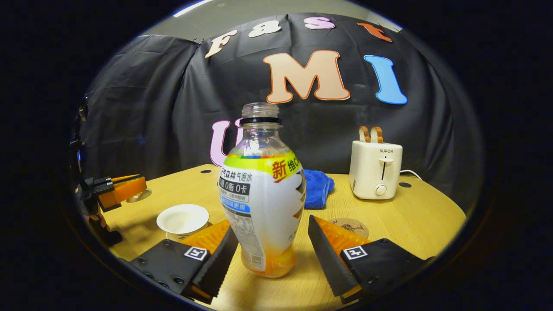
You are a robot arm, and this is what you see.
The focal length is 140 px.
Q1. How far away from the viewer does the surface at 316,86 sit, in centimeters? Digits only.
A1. 50.9

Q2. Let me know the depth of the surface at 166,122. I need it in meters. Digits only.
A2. 0.725

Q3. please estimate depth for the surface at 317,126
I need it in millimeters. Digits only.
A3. 576

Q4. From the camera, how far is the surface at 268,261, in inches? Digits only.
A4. 3.8

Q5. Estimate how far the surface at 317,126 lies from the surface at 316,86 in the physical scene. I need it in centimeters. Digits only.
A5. 20.8

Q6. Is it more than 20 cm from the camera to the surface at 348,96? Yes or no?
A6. Yes

